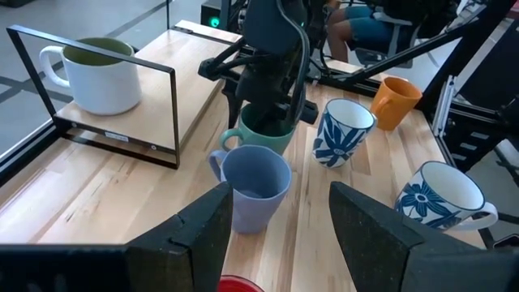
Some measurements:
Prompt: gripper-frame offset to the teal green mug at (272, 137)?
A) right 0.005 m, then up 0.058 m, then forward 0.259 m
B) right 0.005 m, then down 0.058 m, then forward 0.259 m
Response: B

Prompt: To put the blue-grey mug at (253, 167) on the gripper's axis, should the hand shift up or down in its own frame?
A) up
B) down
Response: B

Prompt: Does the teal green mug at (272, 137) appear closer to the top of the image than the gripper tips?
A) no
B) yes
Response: B

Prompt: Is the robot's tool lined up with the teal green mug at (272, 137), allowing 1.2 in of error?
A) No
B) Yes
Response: A

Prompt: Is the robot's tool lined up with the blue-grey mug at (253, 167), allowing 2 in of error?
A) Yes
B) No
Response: B

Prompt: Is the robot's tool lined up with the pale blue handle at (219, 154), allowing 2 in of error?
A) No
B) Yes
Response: A

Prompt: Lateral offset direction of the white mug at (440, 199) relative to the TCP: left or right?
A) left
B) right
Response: B

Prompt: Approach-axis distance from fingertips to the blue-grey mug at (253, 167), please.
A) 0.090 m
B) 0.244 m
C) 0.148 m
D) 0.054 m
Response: B

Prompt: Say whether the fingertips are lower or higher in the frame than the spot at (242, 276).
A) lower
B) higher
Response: B

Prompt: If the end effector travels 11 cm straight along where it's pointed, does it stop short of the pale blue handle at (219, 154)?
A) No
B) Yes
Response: B

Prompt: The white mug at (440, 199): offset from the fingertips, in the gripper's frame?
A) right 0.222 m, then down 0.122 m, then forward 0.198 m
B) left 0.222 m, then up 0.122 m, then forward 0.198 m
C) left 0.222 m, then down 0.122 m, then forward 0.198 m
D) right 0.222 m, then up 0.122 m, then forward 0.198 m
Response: A

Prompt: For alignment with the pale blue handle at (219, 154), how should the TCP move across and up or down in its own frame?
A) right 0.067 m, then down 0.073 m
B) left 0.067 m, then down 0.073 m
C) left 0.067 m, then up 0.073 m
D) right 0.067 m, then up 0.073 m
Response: B

